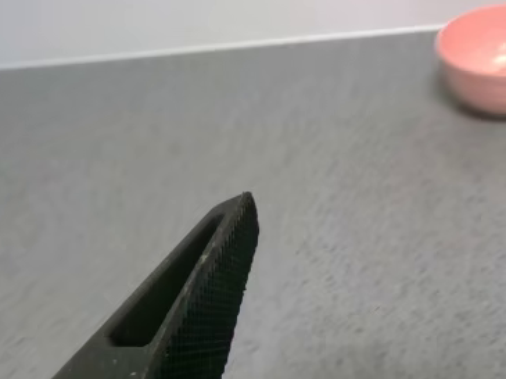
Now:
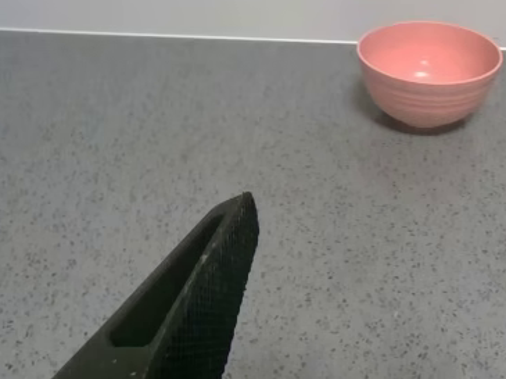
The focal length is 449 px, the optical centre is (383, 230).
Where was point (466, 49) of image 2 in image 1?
out of view
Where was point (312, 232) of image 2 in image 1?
[403, 228]
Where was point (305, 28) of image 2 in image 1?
[385, 20]
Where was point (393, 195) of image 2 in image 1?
[477, 186]
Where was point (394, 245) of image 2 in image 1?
[480, 237]
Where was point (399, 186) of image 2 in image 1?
[484, 177]
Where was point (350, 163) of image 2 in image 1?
[435, 156]
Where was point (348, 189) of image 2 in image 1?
[434, 183]
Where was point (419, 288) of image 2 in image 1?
[505, 278]
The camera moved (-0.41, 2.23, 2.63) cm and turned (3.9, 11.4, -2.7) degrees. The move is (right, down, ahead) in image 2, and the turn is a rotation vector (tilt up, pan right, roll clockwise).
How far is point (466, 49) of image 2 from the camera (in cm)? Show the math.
Match in image 1: out of view, so can't triangulate
Depth ~ 50.1 cm
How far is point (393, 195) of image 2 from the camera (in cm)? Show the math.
Match in image 1: (477, 186)
Lens distortion: small
Without the rotation = (477, 186) rotated by (-3.9, -11.4, 2.7) degrees = (387, 220)
Parallax in y = 220 - 195 = 25 px
Pixels from centre = 220 - 230 = -10 px
Depth = (focal length * move down - pixels from centre * move ahead) / parallax = (449 * 2.23 - (-10) * 2.63) / 25 = (1001.27 - (-26.3)) / 25 = 1027.57 / 25 = 41.1 cm
